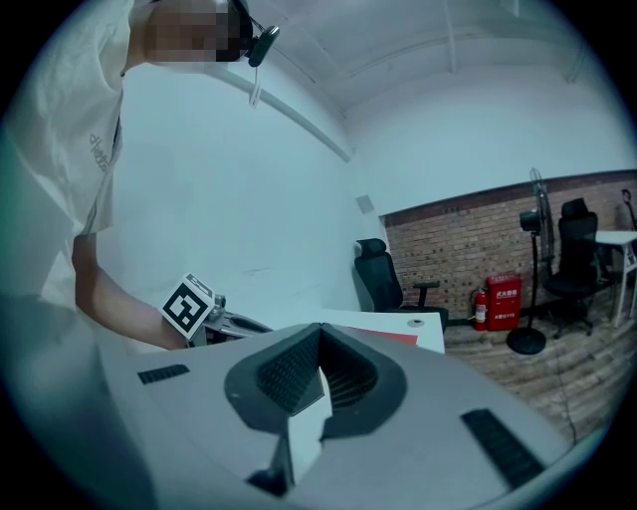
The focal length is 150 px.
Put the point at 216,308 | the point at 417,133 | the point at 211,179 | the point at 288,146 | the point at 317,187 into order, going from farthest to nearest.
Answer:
1. the point at 417,133
2. the point at 317,187
3. the point at 288,146
4. the point at 211,179
5. the point at 216,308

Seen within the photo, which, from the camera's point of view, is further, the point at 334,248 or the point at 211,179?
the point at 334,248

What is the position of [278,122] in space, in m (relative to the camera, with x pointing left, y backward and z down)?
(0.278, -0.797, -0.880)

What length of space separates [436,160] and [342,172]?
1007mm

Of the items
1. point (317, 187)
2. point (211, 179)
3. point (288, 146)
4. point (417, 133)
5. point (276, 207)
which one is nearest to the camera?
point (211, 179)

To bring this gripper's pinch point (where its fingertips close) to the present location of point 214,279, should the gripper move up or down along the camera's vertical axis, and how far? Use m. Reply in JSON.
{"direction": "down", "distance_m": 0.033}

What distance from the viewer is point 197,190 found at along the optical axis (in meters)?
0.422

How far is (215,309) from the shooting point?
20.5 centimetres

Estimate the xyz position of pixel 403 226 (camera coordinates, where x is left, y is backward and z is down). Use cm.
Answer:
(-97.0, -159.7, -31.2)

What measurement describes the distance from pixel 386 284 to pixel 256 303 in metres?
1.082

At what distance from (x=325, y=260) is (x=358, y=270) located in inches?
13.66

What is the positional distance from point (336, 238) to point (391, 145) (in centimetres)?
136.7

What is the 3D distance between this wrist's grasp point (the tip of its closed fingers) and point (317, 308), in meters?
0.751

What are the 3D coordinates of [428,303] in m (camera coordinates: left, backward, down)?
(-1.245, -1.460, 0.571)

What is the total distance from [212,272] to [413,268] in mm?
1821

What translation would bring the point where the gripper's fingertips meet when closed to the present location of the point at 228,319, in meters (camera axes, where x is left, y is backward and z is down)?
(0.151, -0.119, 0.061)

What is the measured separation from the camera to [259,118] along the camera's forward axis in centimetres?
67.2

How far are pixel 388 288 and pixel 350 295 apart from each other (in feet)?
1.204

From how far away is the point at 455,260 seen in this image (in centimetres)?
127.1

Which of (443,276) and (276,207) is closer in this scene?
(276,207)

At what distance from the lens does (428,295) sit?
1460mm

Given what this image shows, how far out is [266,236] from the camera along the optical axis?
63.7 centimetres

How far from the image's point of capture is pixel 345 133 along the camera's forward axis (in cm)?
166.0

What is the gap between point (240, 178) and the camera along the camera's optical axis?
0.564 meters

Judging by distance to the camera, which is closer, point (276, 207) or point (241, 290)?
point (241, 290)

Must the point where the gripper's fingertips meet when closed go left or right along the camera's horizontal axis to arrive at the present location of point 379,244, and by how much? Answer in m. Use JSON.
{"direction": "right", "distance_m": 0.560}

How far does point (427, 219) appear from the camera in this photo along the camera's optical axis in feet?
4.679
